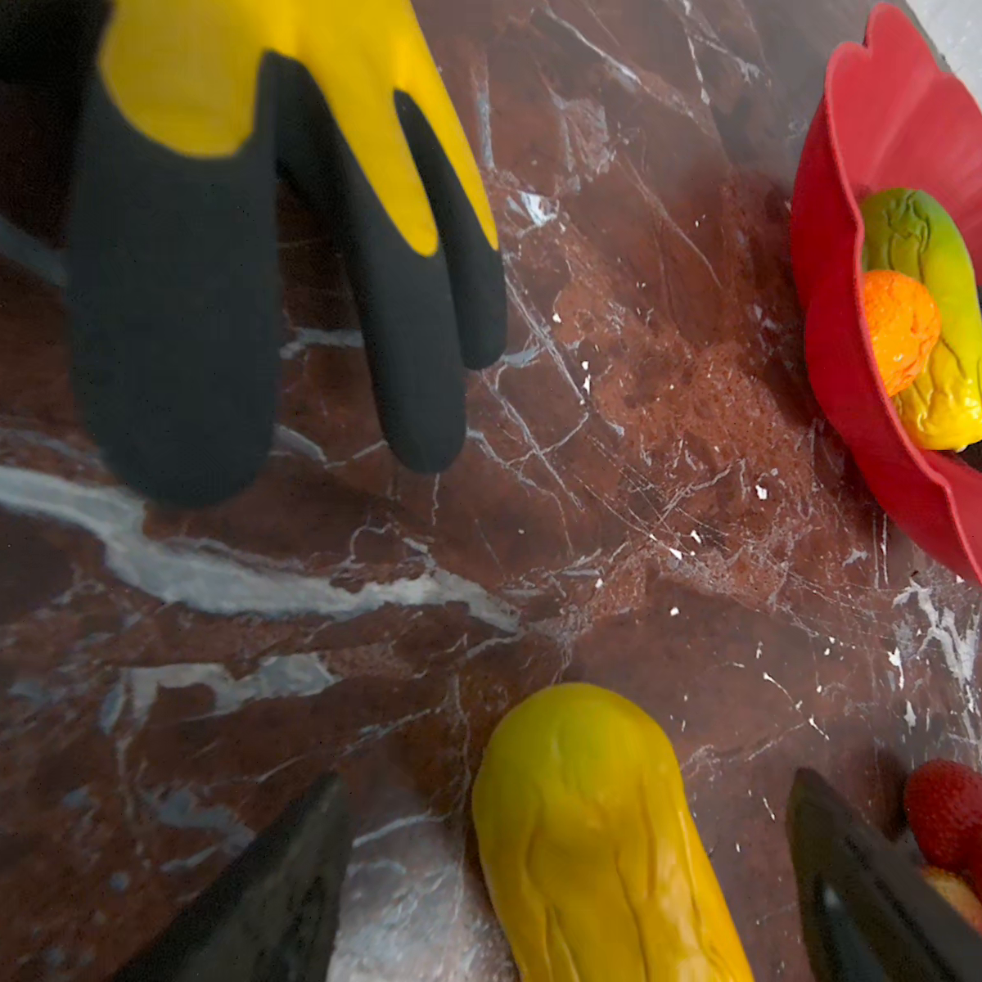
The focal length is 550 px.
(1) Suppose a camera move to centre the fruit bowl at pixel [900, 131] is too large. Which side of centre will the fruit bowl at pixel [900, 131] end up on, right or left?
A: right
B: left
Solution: B
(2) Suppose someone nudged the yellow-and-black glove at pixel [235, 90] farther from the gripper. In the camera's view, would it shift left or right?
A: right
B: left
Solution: B
